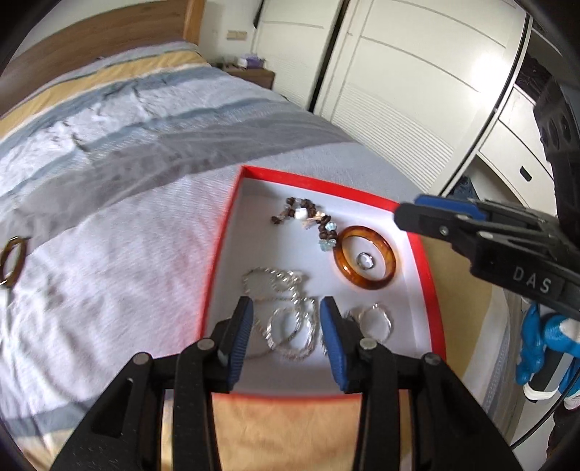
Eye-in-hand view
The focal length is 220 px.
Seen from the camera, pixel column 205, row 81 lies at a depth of 55 centimeters.
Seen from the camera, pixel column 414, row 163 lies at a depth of 87 centimeters.
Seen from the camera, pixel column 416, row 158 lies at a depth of 85 centimeters.
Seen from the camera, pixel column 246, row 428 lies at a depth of 12 centimeters.
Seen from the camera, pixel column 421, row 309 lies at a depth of 19 centimeters.
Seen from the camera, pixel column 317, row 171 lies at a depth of 30 centimeters.
